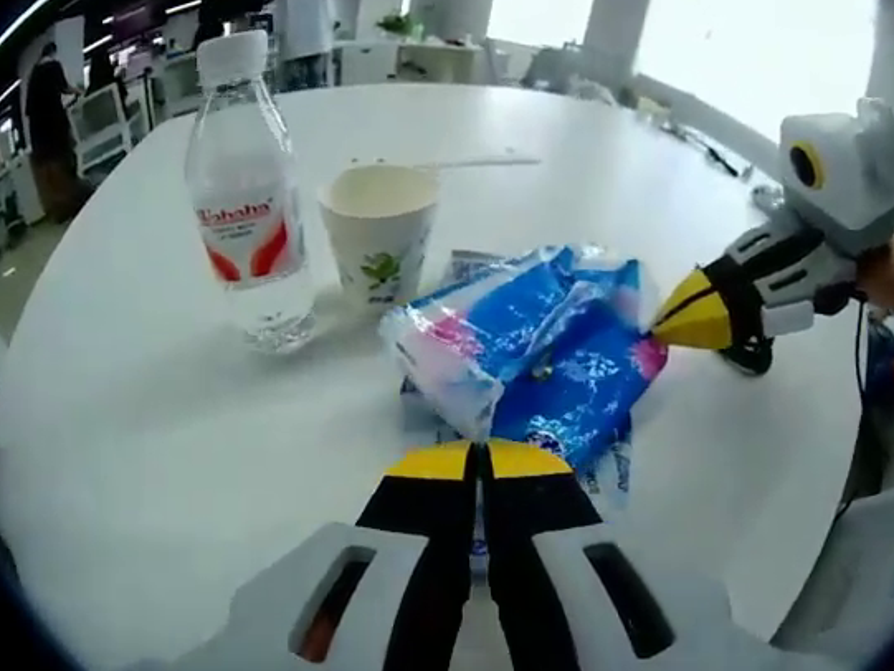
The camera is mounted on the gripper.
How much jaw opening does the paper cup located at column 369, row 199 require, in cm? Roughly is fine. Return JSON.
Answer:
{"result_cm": 6}
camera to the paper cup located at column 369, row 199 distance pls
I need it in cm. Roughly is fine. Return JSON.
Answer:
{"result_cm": 22}
